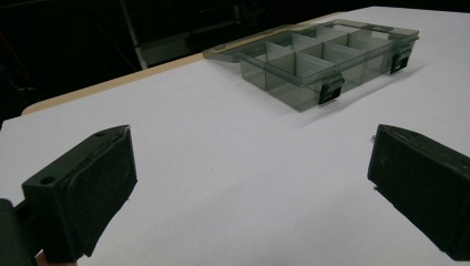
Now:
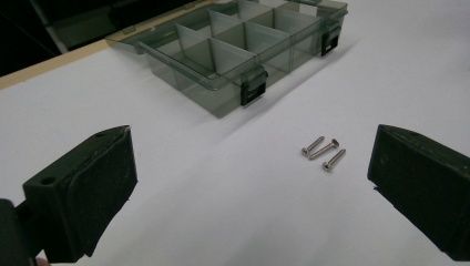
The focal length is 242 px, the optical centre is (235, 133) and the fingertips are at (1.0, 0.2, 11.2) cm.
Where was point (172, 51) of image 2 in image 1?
[264, 60]
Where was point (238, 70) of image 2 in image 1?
[321, 74]
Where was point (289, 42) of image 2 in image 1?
[364, 58]
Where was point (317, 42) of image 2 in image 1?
[387, 61]
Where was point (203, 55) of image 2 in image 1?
[287, 65]
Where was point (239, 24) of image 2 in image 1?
[319, 44]
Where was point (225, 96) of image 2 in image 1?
[307, 96]
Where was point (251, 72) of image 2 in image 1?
[331, 77]
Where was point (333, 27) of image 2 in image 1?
[404, 49]
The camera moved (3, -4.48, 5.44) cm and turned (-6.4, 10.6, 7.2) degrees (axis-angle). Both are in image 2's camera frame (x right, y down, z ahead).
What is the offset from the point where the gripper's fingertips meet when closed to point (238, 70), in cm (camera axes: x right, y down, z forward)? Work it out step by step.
Match in image 1: (321, 74)
Lens distortion: small
Without the rotation = (321, 74) rotated by (6.4, -10.6, -7.2) degrees = (266, 40)
Parallax in y = 40 − 70 = -30 px
Pixels from centre = 40 − 133 = -93 px
Depth = (focal length × move down − pixels from centre × move ahead) / parallax = (242 × (-4.48) − (-93) × 5.44) / (-30) = (-1084.16 − (-505.92)) / (-30) = -578.24 / (-30) = 19.3 cm
Right of the camera = (x − centre x) × depth / focal length = (238 − 235) × 19.3 / 242 = 0.2 cm
Down from the camera = (y − centre y) × depth / focal length = (70 − 133) × 19.3 / 242 = -5.0 cm
Offset = (right, down, depth) − fingertips = (0.2, -5.0, 19.3) − (1.0, 0.2, 11.2) = (-0.8, -5.2, 8.1) cm
If I closed now, would that point be between the fingertips? no
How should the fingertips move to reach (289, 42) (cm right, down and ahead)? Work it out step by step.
Match in image 1: (364, 58)
Lens distortion: small
Without the rotation = (364, 58) rotated by (6.4, -10.6, -7.2) degrees = (304, 21)
Parallax in y = 21 − 42 = -21 px
Pixels from centre = 21 − 133 = -112 px
Depth = (focal length × move down − pixels from centre × move ahead) / parallax = (242 × (-4.48) − (-112) × 5.44) / (-21) = (-1084.16 − (-609.28)) / (-21) = -474.88 / (-21) = 22.6 cm
Right of the camera = (x − centre x) × depth / focal length = (289 − 235) × 22.6 / 242 = 5.0 cm
Down from the camera = (y − centre y) × depth / focal length = (42 − 133) × 22.6 / 242 = -8.5 cm
Offset = (right, down, depth) − fingertips = (5.0, -8.5, 22.6) − (1.0, 0.2, 11.2) = (4.0, -8.7, 11.4) cm
If I closed now, would that point be between the fingertips? no
